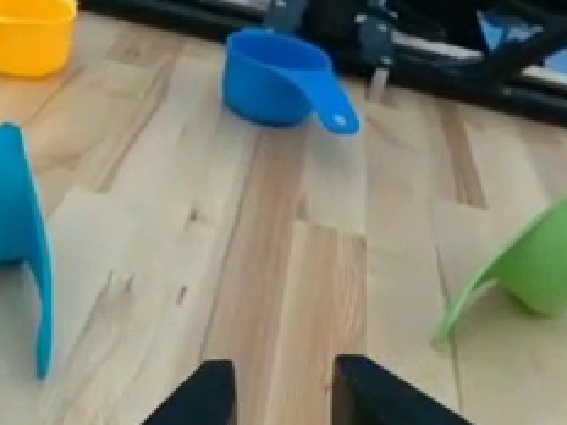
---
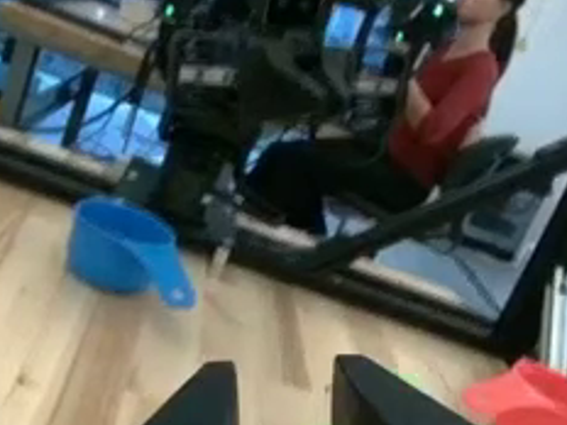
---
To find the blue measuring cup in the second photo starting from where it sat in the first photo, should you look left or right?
Left
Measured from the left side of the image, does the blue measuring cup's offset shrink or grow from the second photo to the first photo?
Grow
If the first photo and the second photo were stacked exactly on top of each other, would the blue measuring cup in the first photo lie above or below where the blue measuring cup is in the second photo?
Above
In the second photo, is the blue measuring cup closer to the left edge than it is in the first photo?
Yes
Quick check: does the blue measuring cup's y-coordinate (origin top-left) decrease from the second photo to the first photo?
Yes
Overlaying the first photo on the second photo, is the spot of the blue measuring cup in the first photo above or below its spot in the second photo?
Above
